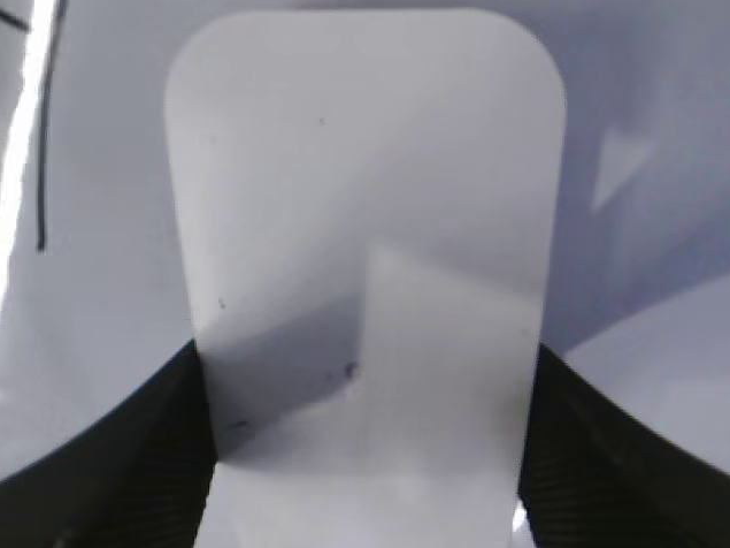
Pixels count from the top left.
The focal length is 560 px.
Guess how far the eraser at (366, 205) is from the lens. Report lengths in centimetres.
About 9.1 centimetres
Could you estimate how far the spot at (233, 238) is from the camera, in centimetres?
About 9.4 centimetres
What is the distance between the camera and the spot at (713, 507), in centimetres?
About 6.4 centimetres
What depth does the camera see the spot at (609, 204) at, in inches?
About 4.6 inches
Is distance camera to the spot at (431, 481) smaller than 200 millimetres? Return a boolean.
True
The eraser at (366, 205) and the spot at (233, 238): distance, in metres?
About 0.023 metres
